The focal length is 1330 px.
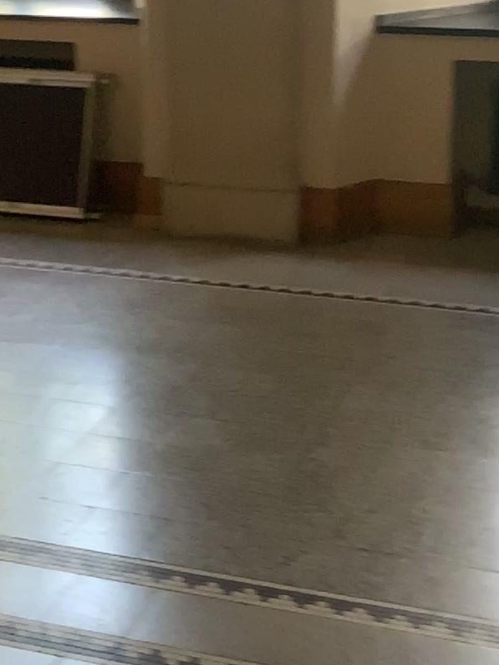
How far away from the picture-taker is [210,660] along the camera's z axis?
2.67 meters

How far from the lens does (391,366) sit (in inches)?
166

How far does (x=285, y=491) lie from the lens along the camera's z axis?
3373 millimetres

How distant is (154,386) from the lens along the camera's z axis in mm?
4045

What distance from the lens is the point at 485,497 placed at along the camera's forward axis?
3342 millimetres

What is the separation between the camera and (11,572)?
2.97 metres

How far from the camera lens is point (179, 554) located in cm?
307
